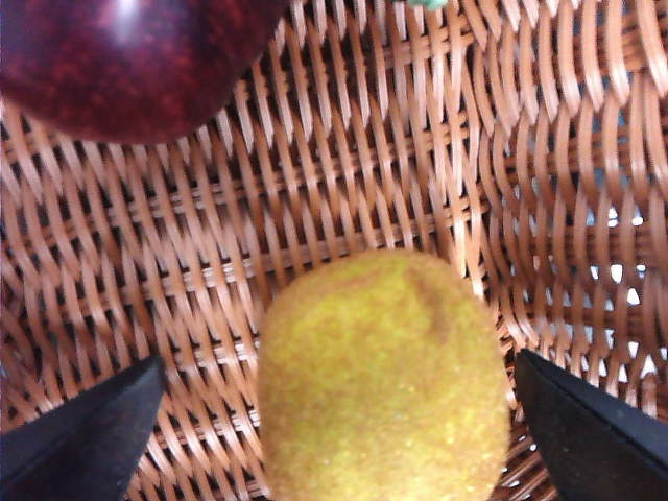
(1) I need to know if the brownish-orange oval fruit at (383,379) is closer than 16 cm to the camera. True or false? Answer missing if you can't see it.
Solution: true
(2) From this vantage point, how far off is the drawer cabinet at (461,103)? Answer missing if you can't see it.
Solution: missing
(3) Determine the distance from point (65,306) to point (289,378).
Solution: It comes to 7.4 cm.
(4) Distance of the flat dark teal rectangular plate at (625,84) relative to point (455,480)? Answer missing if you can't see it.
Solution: missing
